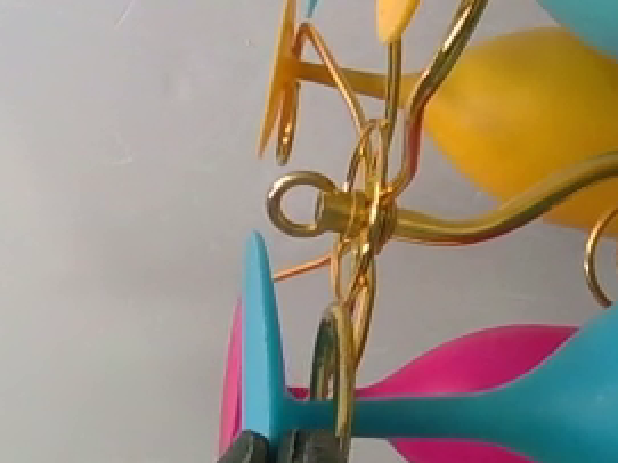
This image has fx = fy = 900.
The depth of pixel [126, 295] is 0.55 metres.
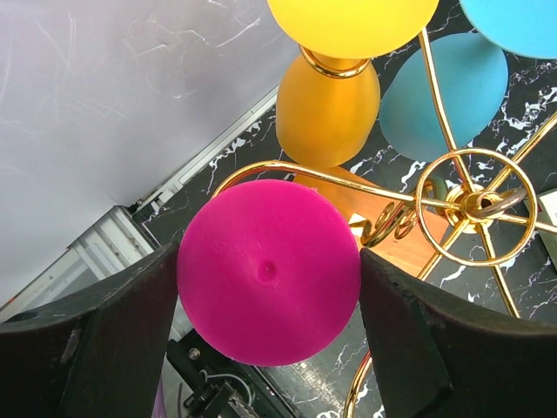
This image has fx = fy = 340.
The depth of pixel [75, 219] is 0.44 metres.
